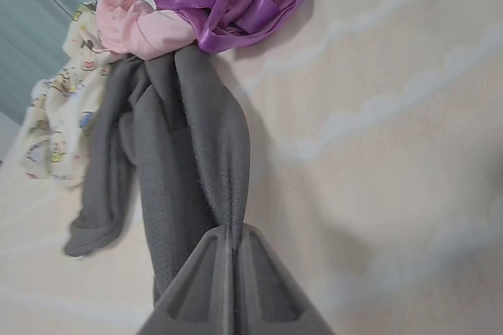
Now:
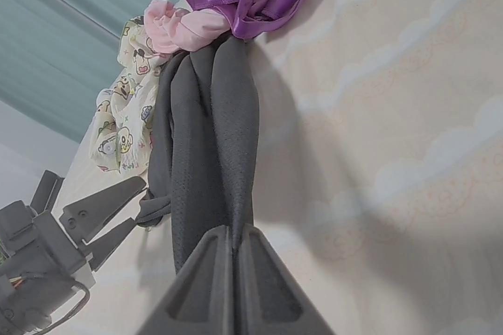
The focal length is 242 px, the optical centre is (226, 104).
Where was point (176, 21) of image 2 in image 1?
[132, 19]
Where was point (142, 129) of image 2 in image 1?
[79, 138]
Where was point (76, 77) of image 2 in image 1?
[27, 55]
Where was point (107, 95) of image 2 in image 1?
[45, 88]
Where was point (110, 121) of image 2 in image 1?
[44, 120]
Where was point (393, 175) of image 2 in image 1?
[388, 266]
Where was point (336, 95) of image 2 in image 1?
[322, 145]
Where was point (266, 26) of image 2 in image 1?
[239, 41]
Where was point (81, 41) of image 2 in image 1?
[37, 18]
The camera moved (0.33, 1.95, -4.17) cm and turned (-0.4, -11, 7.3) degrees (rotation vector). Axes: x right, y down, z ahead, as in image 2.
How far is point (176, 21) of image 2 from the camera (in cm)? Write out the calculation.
Match in image 1: (132, 19)
Lens distortion: too large to triangulate
Depth ≈ 30.3 cm
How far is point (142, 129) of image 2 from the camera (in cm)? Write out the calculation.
Match in image 1: (79, 138)
Lens distortion: too large to triangulate
Depth ≈ 29.6 cm
